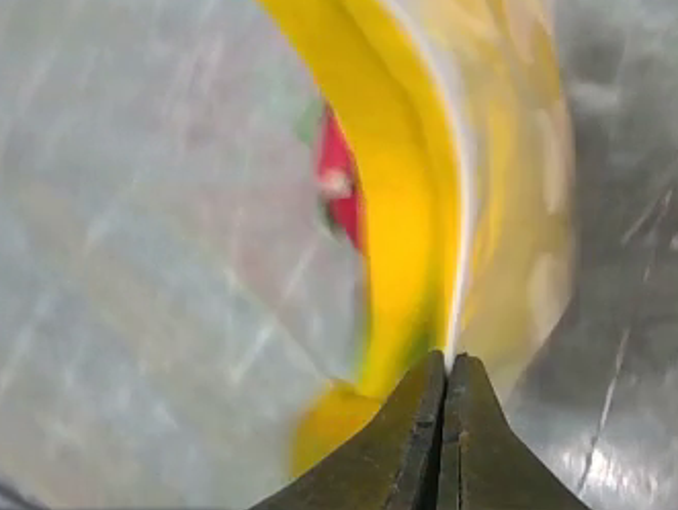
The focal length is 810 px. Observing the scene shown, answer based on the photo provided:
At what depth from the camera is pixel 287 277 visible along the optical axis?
428 mm

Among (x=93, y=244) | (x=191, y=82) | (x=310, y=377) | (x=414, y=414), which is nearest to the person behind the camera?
(x=414, y=414)

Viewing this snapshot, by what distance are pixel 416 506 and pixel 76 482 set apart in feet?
1.531

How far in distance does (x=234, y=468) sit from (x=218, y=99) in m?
0.200

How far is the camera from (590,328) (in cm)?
33.9

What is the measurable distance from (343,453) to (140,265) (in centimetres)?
40.4

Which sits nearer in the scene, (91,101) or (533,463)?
(533,463)

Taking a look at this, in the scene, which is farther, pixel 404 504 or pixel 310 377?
pixel 310 377

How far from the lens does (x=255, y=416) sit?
435 millimetres

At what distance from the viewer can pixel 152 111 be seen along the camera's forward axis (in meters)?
0.485

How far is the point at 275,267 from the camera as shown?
17.04 inches

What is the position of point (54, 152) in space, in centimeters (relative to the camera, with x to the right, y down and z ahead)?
(-17.1, -6.2, 52.7)

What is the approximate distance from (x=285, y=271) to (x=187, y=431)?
10.9 centimetres

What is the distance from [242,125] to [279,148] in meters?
0.028

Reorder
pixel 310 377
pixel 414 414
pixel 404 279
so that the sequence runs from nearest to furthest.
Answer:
pixel 414 414 → pixel 404 279 → pixel 310 377

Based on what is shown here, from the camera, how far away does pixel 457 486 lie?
84mm

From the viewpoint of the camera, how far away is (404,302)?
210 millimetres

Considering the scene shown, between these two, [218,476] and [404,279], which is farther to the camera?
[218,476]

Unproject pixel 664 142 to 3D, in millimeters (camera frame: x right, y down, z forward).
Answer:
(137, -48, 325)

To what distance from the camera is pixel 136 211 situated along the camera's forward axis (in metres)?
0.488

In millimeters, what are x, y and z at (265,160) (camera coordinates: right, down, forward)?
(-37, -50, 439)

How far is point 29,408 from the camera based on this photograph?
0.529 meters

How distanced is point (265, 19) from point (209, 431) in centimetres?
22.3
